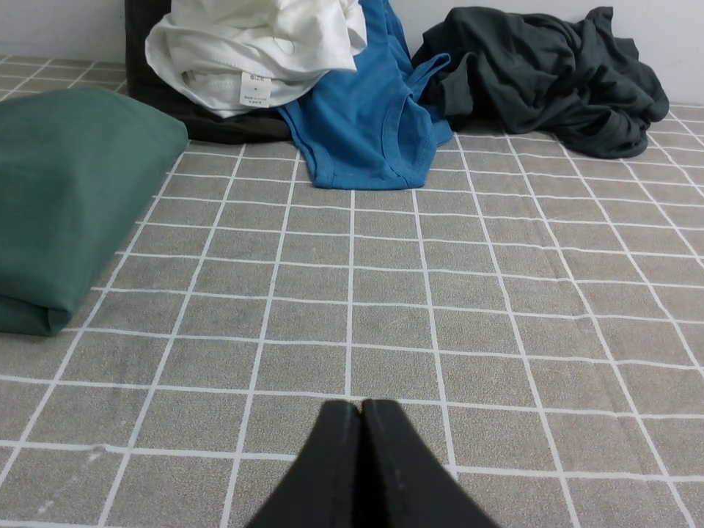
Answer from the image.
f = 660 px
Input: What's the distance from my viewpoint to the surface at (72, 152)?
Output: 41.1 centimetres
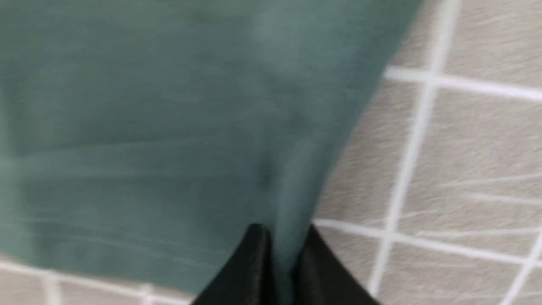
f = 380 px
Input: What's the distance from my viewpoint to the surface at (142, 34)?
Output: 10.2 centimetres
